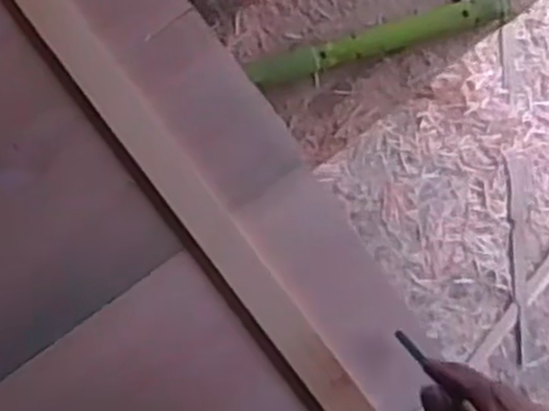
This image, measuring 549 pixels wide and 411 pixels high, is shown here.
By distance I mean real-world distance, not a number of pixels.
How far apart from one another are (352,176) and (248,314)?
31.40 inches

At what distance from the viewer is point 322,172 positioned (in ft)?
4.423

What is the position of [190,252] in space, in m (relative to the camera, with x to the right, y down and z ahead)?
(-0.062, 0.033, 0.555)

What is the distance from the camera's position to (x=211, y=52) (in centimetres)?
54.8

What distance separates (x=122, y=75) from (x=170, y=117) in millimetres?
45

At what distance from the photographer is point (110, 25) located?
530mm

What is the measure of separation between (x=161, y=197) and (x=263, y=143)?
8.1cm

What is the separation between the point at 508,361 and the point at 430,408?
0.981 meters

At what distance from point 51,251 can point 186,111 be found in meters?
0.139

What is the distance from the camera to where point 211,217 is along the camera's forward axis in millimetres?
551

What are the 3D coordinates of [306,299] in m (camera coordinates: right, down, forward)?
(0.019, 0.066, 0.568)

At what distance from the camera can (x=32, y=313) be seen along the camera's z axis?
1.794 ft

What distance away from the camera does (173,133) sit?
1.789ft

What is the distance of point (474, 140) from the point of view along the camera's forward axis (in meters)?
1.351

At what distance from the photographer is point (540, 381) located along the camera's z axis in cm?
141.7

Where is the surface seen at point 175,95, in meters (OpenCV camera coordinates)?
(-0.072, -0.079, 0.546)

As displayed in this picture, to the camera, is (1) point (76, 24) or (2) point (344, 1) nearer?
(1) point (76, 24)

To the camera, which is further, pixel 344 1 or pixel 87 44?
pixel 344 1

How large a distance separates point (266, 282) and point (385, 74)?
18.8 cm

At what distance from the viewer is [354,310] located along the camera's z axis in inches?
22.66
